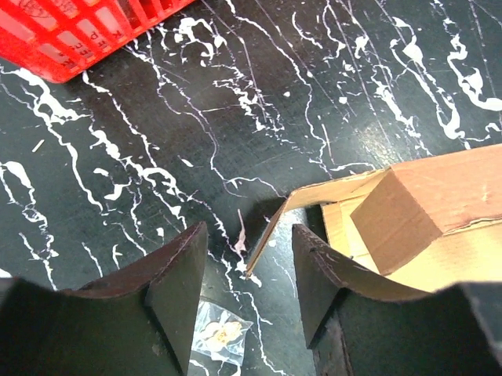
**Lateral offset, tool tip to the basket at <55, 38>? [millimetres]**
123 mm left.

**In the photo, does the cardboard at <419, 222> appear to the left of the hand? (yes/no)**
No.

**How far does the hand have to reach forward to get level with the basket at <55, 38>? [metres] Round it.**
0.11 m.

